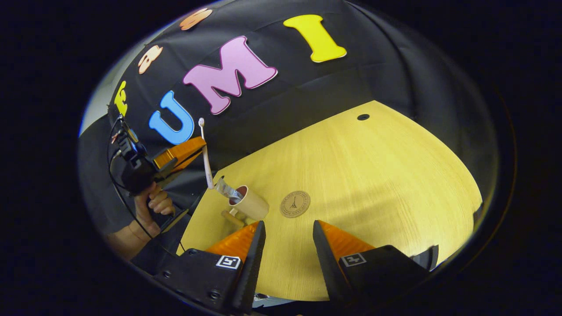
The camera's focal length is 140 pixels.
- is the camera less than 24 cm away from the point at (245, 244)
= Yes
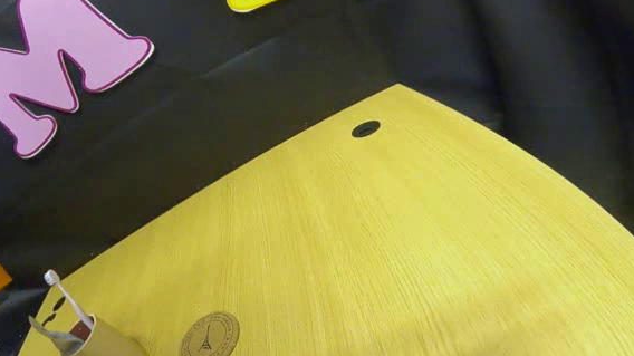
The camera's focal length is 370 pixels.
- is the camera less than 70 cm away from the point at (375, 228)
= Yes
